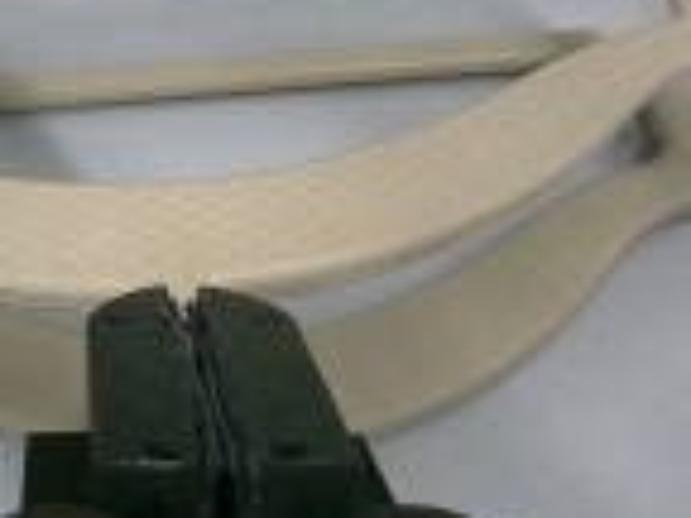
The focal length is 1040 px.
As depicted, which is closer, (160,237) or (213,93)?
(160,237)

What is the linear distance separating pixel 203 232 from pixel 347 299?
0.169ft

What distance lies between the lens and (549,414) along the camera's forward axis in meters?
0.15

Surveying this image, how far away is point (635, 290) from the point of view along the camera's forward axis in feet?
0.55

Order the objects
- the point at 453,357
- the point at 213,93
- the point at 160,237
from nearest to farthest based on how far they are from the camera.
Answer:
the point at 160,237, the point at 453,357, the point at 213,93

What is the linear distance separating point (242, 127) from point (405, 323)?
0.04 metres

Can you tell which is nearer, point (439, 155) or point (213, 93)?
point (439, 155)

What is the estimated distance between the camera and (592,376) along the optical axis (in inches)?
6.26

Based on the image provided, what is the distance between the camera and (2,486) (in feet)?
0.45

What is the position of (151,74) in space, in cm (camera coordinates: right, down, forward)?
(-3.3, -3.1, 17.5)

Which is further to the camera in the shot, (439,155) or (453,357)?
(453,357)

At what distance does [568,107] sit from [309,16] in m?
0.07

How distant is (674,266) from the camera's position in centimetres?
16.9

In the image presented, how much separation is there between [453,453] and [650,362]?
0.03m

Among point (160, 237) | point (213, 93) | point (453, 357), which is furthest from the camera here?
point (213, 93)

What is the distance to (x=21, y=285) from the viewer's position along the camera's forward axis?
0.343 feet

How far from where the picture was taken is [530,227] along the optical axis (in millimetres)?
166

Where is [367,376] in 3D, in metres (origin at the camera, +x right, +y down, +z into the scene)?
(0.002, 0.016, 0.149)

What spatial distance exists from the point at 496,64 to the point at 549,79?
5.1 centimetres

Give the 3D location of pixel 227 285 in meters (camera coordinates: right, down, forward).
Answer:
(-0.012, 0.003, 0.108)

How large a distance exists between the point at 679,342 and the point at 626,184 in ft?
0.08

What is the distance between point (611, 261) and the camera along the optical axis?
0.545 feet

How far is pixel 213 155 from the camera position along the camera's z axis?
17.0cm
